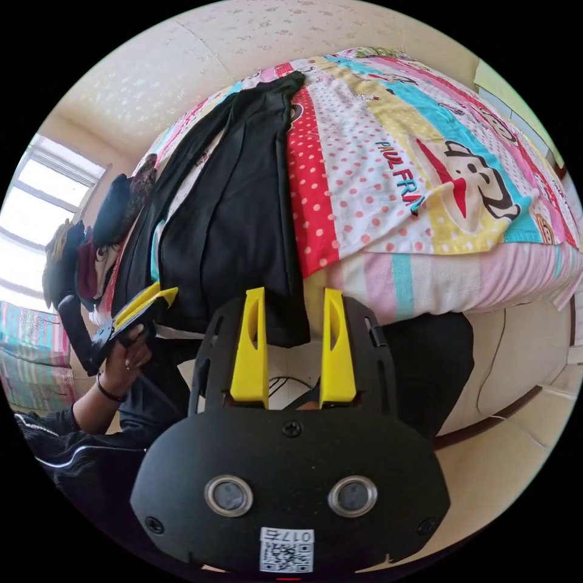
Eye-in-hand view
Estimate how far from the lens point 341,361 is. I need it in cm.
7.2
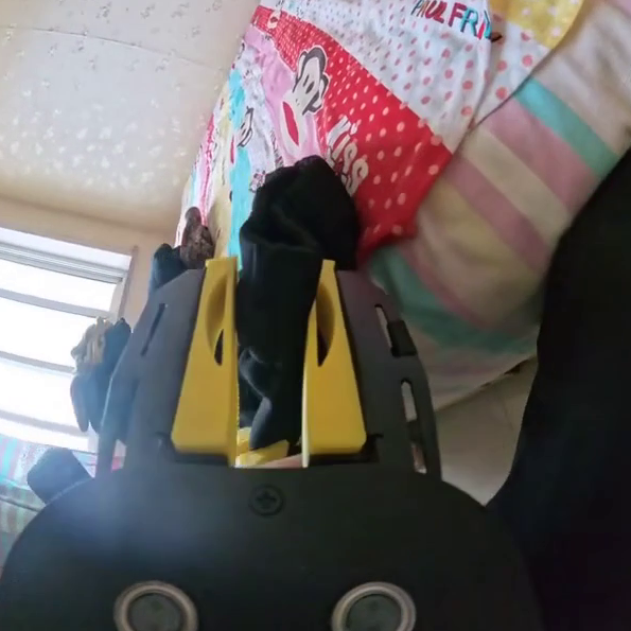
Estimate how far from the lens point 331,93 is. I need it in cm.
34.6
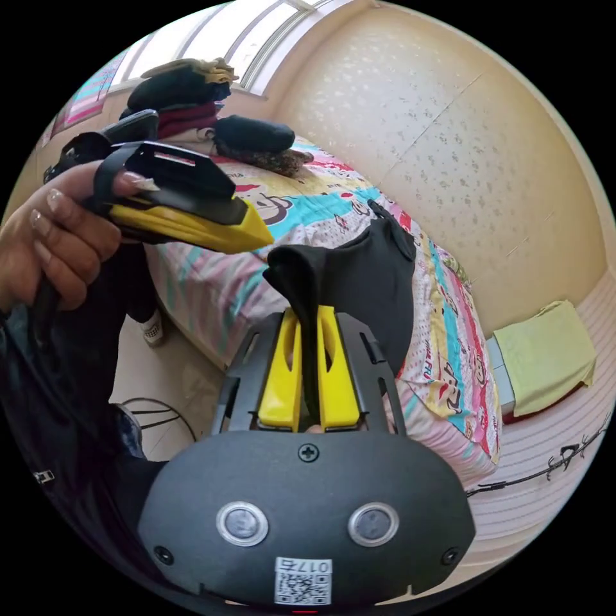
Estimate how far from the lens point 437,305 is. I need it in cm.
68.7
